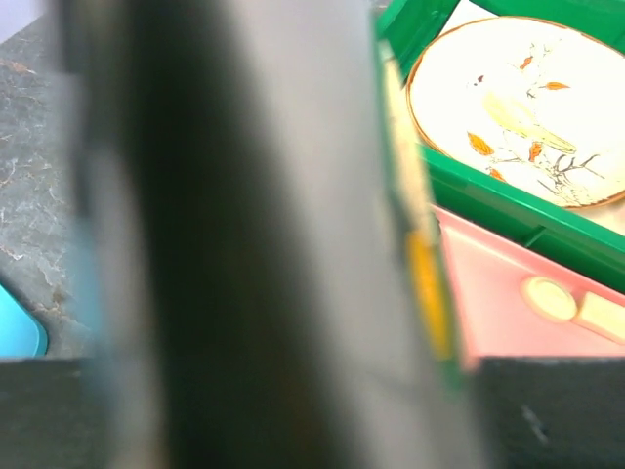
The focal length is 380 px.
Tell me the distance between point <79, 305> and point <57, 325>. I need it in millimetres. 20 mm.
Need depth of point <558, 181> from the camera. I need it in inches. 11.4 in.
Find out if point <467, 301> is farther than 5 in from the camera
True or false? True.
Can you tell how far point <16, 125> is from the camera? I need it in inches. 14.2 in.
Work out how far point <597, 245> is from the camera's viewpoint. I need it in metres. 0.233 m.
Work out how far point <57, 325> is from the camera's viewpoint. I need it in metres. 0.279 m.
